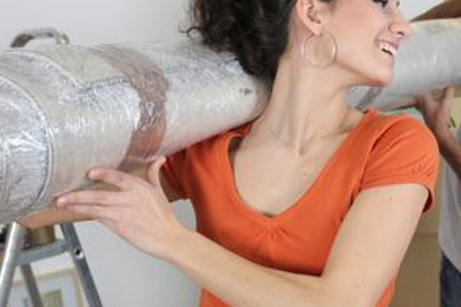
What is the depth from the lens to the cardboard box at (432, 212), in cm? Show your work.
Edges: (438, 174), (417, 234)
Real size across the view ≈ 16.9 cm
Size in the image = sqrt((438 - 417)^2 + (234 - 174)^2) = 64 px
Focal length ≈ 740 px
Distance from the camera = focal length * real size / size in the image = 740 * 16.9 / 64 = 195.4 cm
